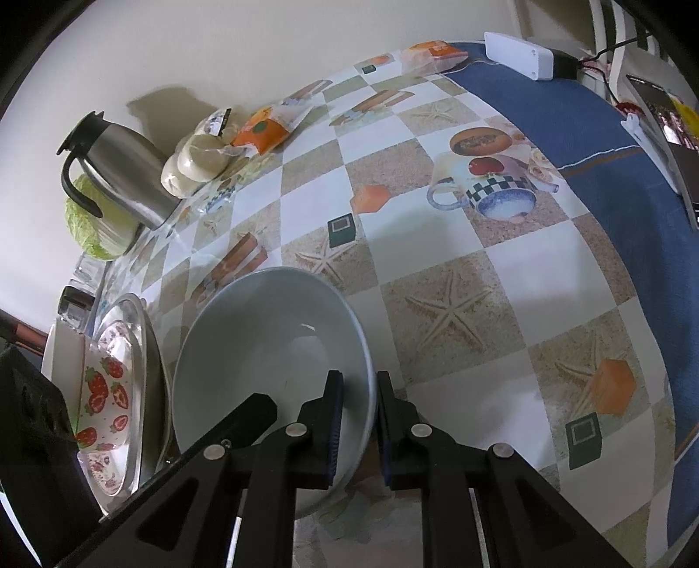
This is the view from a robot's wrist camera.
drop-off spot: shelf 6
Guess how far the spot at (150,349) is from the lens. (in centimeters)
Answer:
15.6cm
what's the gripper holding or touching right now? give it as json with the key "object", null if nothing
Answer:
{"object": "light grey bowl"}
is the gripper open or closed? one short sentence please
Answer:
it's partly open, with a gap between the two fingers.
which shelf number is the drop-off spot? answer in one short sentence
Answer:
the drop-off spot is shelf 6.
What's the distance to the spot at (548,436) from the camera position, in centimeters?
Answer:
9.1cm
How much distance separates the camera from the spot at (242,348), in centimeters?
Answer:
14.7cm
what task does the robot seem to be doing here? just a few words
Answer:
picking up or moving a bowl
